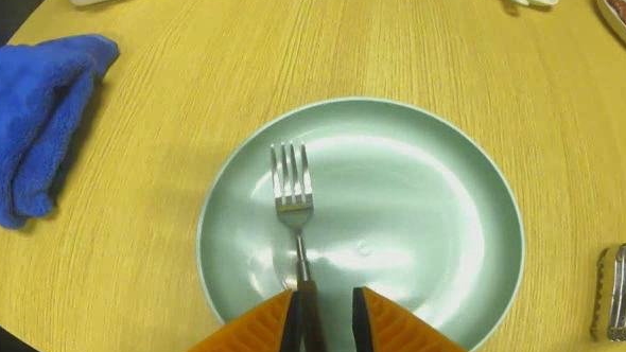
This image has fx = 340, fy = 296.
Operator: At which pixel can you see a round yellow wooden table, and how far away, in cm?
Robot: (239, 51), 27.8 cm
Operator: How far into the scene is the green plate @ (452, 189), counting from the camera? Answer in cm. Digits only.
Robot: 21.9
